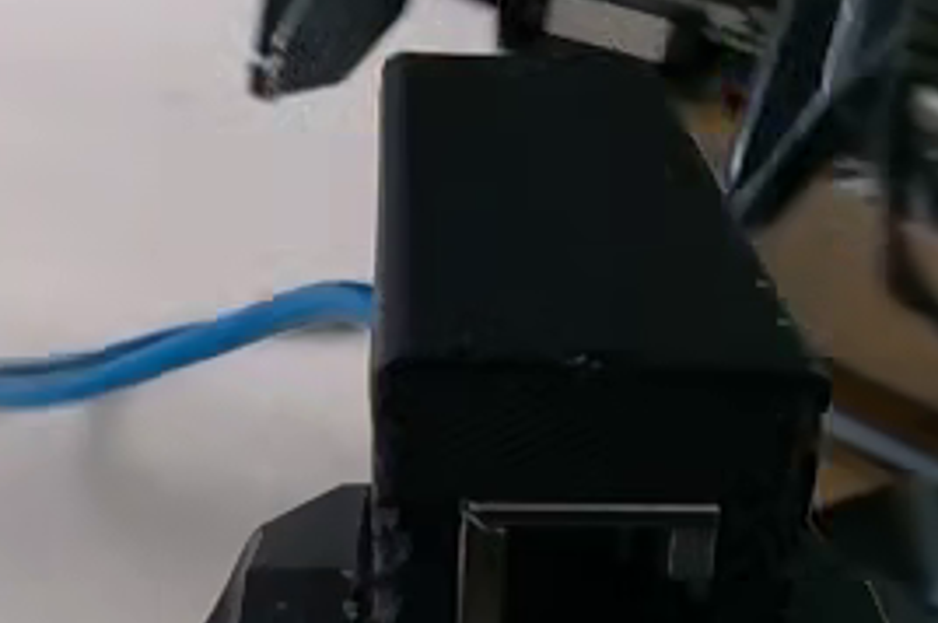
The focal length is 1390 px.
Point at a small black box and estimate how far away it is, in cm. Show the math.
Position in the image: (600, 404)
Endpoints: (370, 608), (779, 621)
Size in the image = √((779 − 370)² + (621 − 608)²) = 409 px
Real size ≈ 2.0 cm
Distance = focal length × real size ÷ size in the image = 1390 × 2.0 ÷ 409 = 6.8 cm
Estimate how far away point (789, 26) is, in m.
0.181
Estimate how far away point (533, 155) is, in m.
0.084
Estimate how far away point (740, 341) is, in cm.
6.6
